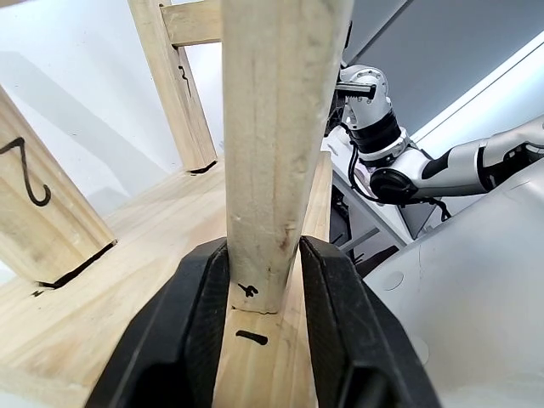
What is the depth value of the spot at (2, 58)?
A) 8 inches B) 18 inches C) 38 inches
A
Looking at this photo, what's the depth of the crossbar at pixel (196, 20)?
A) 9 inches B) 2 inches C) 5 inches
A
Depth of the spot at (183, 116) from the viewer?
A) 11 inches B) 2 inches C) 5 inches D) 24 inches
A
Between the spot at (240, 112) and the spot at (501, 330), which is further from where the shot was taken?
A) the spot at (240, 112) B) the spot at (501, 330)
B
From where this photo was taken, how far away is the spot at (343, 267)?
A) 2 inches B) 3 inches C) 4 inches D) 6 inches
B
